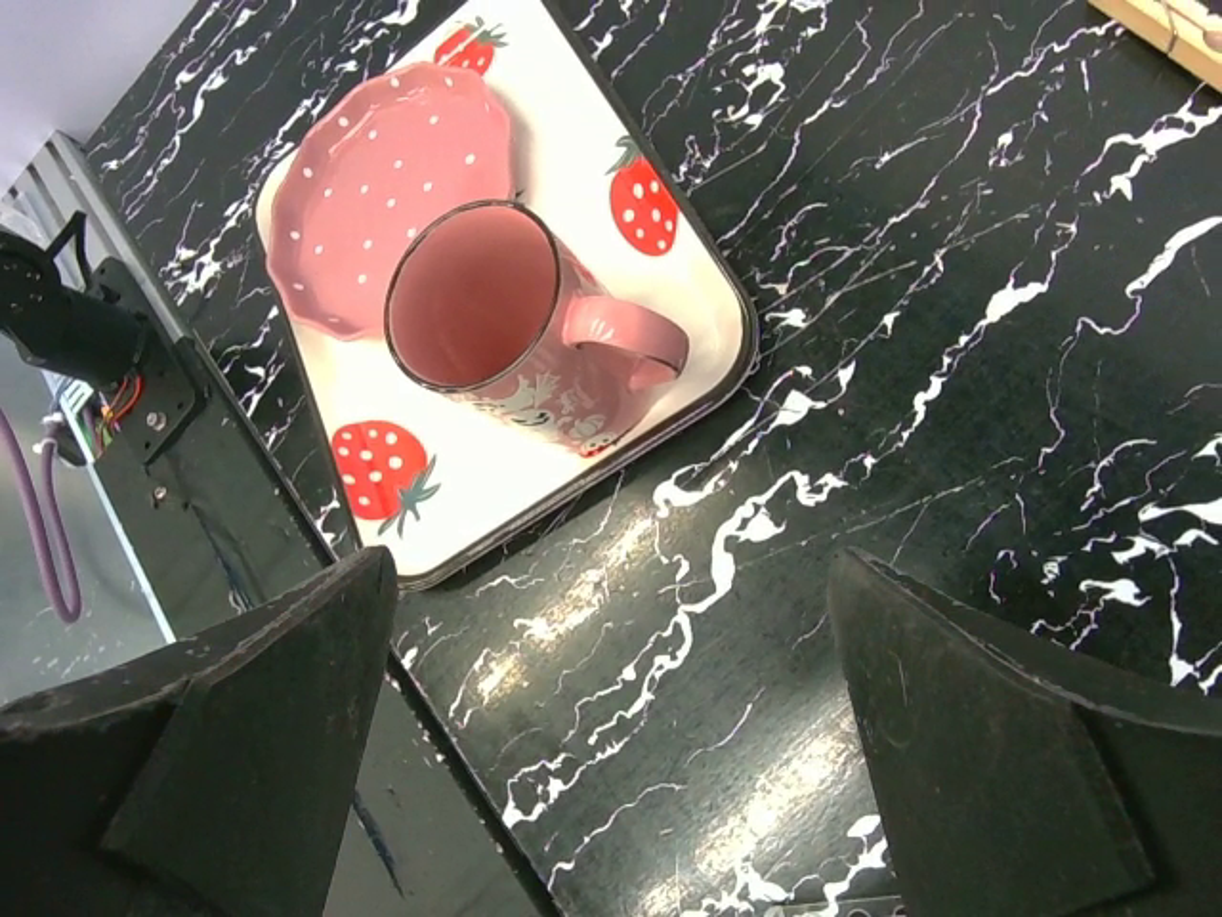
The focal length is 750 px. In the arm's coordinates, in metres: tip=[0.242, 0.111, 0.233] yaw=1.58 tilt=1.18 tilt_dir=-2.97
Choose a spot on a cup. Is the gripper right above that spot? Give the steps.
Cup: at (503, 325)
Going straight down, the gripper lands at: (789, 629)
Gap right in the picture: about -0.118 m
Gap up in the picture: about 0.144 m
Picture right, in the arm's axes = (cos(yaw), sin(yaw)) = (cos(1.58), sin(1.58)) = (-0.009, 1.000)
Picture up, in the arm's axes = (-sin(yaw), cos(yaw)) = (-1.000, -0.009)
Move = gap right * picture right + gap up * picture up = -0.118 * (-0.009, 1.000) + 0.144 * (-1.000, -0.009) = (-0.143, -0.119) m
Target = tip + move = (0.242, 0.111) + (-0.143, -0.119) = (0.099, -0.008) m
Distance to move = sqrt((-0.143)^2 + (-0.119)^2) = 0.186 m
Lined up (within 0.02 m)? 0.186 >= 0.02, so no
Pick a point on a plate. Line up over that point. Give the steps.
Plate: at (417, 144)
Going straight down, the gripper lands at: (789, 629)
Gap right in the picture: about -0.222 m
Gap up in the picture: about 0.323 m
Picture right, in the arm's axes = (cos(yaw), sin(yaw)) = (cos(1.58), sin(1.58)) = (-0.009, 1.000)
Picture up, in the arm's axes = (-sin(yaw), cos(yaw)) = (-1.000, -0.009)
Move = gap right * picture right + gap up * picture up = -0.222 * (-0.009, 1.000) + 0.323 * (-1.000, -0.009) = (-0.321, -0.225) m
Target = tip + move = (0.242, 0.111) + (-0.321, -0.225) = (-0.079, -0.114) m
Distance to move = sqrt((-0.321)^2 + (-0.225)^2) = 0.392 m
Already lined up (within 0.02 m)? 0.392 >= 0.02, so no
